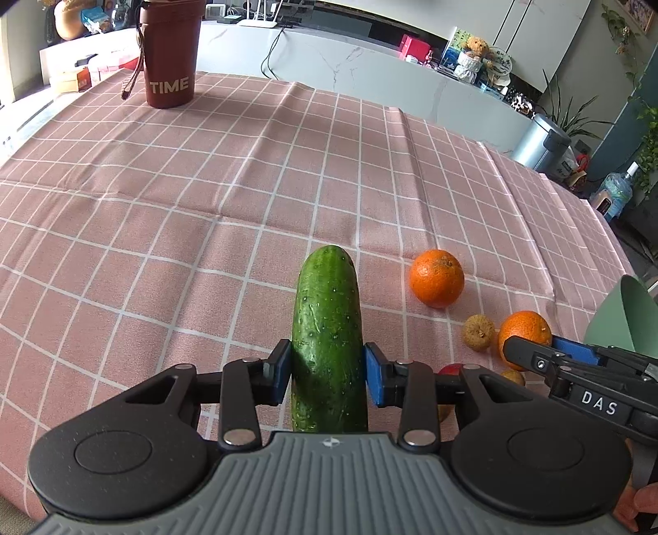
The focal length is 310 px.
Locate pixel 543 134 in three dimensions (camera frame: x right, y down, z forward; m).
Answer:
(1.073, -0.708, 1.154)

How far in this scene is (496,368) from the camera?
211 millimetres

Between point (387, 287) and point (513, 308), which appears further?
point (513, 308)

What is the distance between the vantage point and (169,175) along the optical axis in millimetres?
246

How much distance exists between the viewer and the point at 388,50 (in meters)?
1.319

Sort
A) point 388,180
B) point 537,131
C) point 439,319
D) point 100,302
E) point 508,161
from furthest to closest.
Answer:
1. point 537,131
2. point 508,161
3. point 388,180
4. point 439,319
5. point 100,302

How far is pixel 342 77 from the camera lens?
134.9 cm

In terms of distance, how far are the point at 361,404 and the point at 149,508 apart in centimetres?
9.7

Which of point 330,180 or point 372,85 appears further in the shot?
point 372,85

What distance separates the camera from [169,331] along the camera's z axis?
0.557ft

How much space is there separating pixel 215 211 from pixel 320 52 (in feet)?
4.799

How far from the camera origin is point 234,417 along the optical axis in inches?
2.65

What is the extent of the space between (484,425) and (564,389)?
0.385ft

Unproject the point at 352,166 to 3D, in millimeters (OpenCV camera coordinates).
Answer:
(23, -116, 315)

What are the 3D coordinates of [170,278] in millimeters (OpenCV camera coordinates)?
(-110, 2, 190)

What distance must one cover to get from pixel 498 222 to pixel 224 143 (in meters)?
0.330

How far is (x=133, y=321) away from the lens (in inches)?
6.51

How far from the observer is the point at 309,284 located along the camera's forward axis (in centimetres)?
15.5

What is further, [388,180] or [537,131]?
[537,131]

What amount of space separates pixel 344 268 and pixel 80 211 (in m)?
0.236

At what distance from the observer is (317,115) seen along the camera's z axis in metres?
0.373

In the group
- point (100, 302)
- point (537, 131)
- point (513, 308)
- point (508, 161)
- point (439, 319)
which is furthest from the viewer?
point (537, 131)

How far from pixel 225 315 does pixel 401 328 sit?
0.121m
